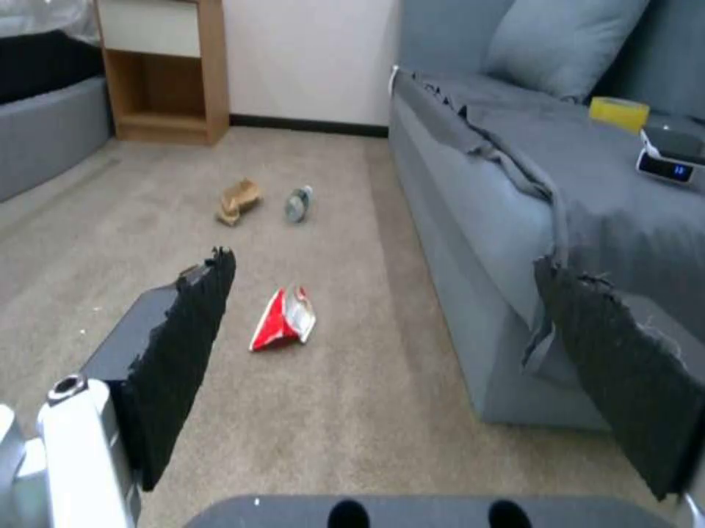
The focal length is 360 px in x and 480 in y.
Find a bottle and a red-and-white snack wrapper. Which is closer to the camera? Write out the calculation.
Bottle: pixel (299, 199), depth ≈ 108.3 cm
Red-and-white snack wrapper: pixel (287, 320), depth ≈ 72.1 cm
Depths: 72.1 < 108.3
Closer to the camera: red-and-white snack wrapper
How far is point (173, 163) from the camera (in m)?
1.368
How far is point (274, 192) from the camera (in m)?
1.253
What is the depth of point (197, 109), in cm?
172.4
